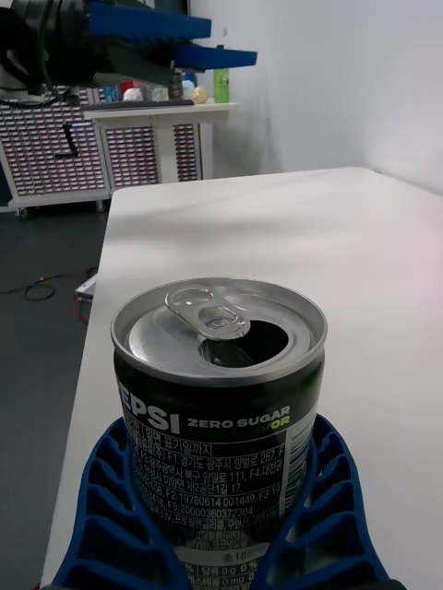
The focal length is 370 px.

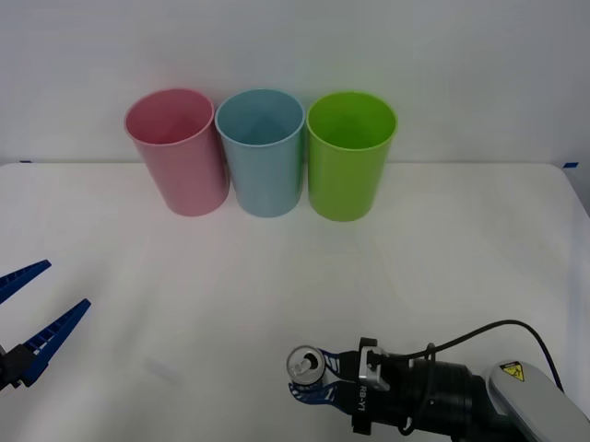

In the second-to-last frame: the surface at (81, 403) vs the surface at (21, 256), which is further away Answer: the surface at (21, 256)
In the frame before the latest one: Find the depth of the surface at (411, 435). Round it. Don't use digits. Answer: twenty-three centimetres
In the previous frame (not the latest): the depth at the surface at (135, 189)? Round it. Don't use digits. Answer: eighty centimetres
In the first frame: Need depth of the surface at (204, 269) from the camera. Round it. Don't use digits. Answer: forty-five centimetres
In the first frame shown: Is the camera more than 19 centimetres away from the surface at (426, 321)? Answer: yes
